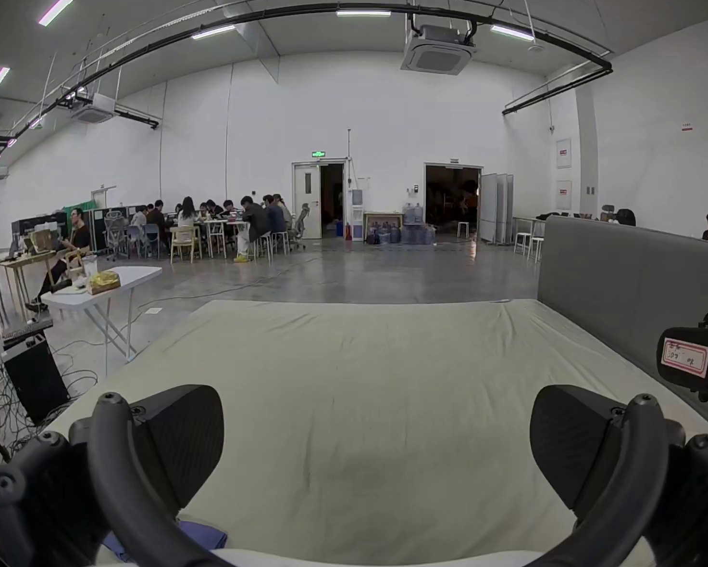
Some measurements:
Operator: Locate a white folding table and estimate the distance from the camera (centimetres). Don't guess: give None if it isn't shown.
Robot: (135, 276), 114 centimetres
